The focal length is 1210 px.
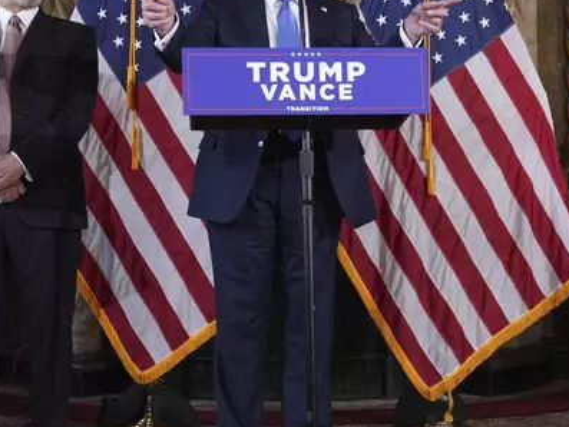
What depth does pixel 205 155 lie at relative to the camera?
156 inches

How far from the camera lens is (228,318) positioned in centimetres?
399

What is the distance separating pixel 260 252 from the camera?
398 centimetres

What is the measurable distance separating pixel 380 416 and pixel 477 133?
1.46 meters

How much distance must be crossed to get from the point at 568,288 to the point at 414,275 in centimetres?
64

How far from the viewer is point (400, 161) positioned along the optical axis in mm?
5143

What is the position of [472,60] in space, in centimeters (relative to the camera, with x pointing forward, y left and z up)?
(508, -79, 64)

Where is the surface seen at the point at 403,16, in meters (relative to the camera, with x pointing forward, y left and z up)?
(5.06, -0.50, 0.83)

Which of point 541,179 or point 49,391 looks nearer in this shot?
point 49,391

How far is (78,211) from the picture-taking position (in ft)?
13.9

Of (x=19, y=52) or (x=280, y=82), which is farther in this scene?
(x=19, y=52)

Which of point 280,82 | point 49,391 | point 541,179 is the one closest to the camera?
point 280,82

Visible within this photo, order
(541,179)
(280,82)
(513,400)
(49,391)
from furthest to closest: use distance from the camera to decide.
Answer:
(513,400) > (541,179) > (49,391) > (280,82)

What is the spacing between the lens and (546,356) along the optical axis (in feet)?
22.8

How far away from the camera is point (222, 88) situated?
3146mm

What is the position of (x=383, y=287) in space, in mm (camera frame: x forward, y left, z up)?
(5123, -419, -313)

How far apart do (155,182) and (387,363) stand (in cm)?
178

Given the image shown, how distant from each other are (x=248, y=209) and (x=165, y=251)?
127cm

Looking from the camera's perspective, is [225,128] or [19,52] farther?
[19,52]

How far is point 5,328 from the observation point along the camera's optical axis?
272 inches

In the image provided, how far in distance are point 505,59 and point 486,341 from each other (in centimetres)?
119

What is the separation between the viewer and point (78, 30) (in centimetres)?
435

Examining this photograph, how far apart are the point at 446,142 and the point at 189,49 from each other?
84.9 inches
